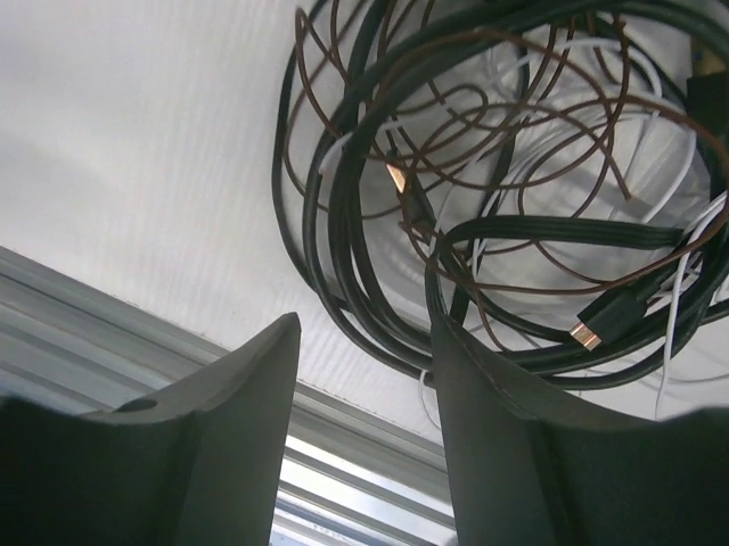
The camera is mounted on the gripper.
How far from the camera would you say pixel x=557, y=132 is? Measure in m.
0.169 meters
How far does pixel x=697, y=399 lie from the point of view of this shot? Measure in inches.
8.5 inches
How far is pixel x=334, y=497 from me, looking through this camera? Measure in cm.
27.3 centimeters
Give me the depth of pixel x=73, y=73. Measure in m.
0.180 meters
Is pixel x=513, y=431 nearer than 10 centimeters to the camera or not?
yes
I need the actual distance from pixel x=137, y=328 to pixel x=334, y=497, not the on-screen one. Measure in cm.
15.5 centimeters
